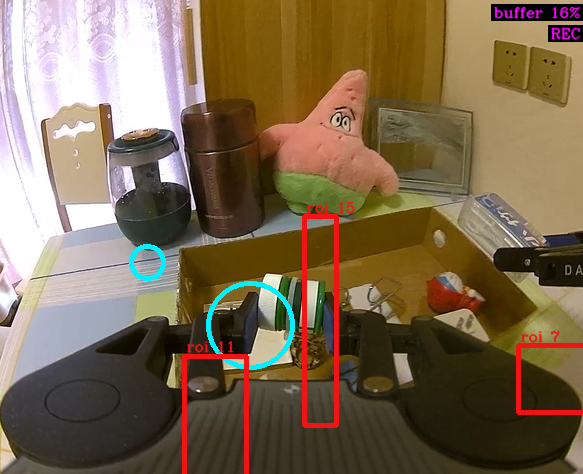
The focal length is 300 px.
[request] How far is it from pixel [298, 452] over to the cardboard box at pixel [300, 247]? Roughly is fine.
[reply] ~32 centimeters
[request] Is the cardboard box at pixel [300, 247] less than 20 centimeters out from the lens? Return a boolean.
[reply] false
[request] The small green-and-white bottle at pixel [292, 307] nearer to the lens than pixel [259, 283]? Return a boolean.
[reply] true
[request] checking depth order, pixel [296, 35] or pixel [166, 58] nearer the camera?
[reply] pixel [296, 35]
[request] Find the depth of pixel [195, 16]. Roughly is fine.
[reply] ~36 centimeters
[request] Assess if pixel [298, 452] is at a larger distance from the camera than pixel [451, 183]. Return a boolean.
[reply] false
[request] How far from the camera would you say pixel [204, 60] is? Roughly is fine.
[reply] ~39 centimeters
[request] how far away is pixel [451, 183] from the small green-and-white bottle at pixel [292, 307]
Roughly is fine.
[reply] ~53 centimeters
